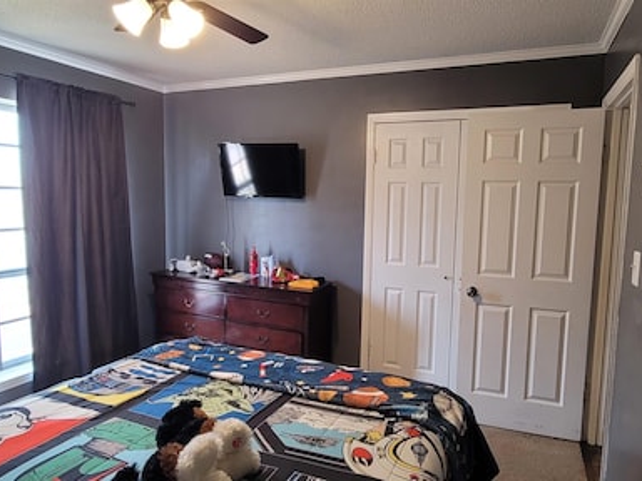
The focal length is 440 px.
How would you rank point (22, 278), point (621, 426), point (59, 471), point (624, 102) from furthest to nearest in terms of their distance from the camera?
point (22, 278) > point (624, 102) > point (621, 426) > point (59, 471)

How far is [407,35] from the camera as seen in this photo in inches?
97.8

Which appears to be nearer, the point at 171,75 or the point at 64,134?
the point at 64,134

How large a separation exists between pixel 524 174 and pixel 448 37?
2.97 feet

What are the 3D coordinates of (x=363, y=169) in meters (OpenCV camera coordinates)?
(0.31, -0.51, 3.16)

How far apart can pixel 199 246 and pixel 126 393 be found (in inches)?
86.6

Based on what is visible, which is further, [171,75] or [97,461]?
[171,75]

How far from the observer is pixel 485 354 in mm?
2759

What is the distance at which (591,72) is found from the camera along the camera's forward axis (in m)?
2.55

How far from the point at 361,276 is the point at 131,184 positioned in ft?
6.55

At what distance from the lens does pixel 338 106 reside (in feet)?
10.5

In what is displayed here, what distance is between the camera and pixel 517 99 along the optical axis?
2732 mm

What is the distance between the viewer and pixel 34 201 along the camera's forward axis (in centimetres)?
284

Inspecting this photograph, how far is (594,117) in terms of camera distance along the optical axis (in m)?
2.36

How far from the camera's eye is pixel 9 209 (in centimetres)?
288

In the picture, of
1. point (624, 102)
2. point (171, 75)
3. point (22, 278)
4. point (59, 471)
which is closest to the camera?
point (59, 471)

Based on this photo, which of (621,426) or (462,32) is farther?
(462,32)

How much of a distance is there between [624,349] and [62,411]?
2.09 metres

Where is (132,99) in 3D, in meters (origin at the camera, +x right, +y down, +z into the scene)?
(-1.48, -1.12, 3.56)

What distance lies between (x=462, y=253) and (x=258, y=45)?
5.97 ft

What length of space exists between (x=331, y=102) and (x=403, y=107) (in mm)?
543

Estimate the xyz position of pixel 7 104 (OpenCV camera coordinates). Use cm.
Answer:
(-192, -84, 280)

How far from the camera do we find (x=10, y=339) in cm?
295
